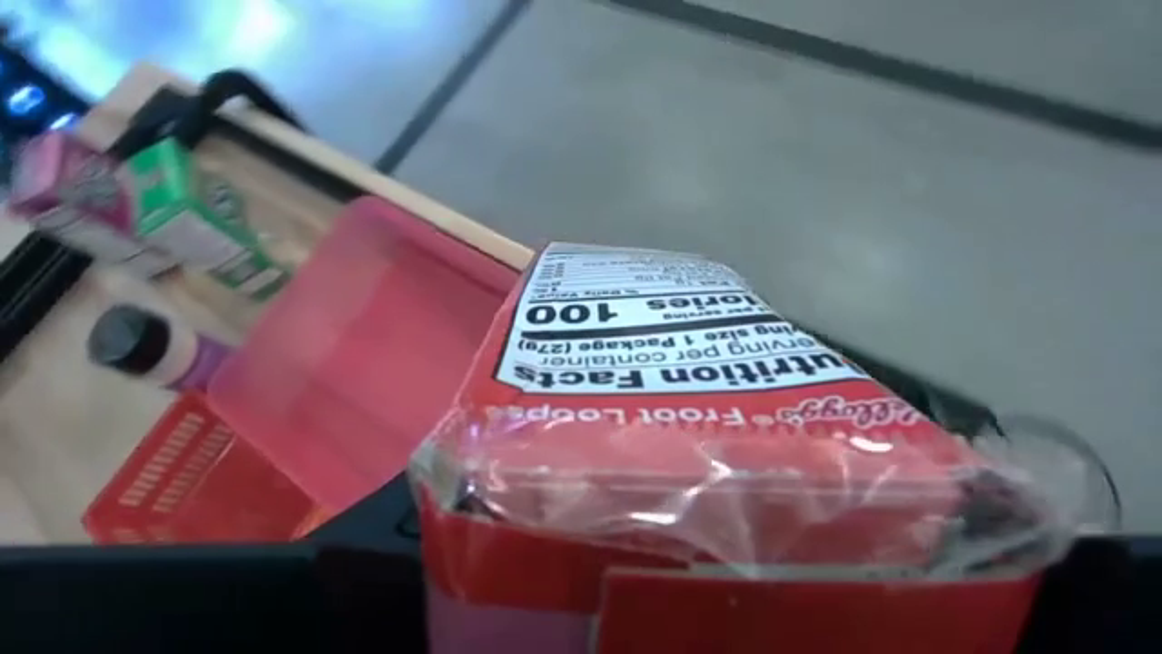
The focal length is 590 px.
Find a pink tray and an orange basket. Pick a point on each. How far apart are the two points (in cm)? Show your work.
Pink tray: pixel (333, 391), depth ≈ 45.7 cm
Orange basket: pixel (195, 491), depth ≈ 44.9 cm
Gap in the image plane ≈ 12.9 cm
Depth gap = 45.7 − 44.9 = 0.8 cm
Total distance = √(gap in the image plane² + depth gap²) = √(12.9² + 0.8²) = 12.9 cm
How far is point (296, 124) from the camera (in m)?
0.589
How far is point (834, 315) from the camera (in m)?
1.189
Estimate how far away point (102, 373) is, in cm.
52.4
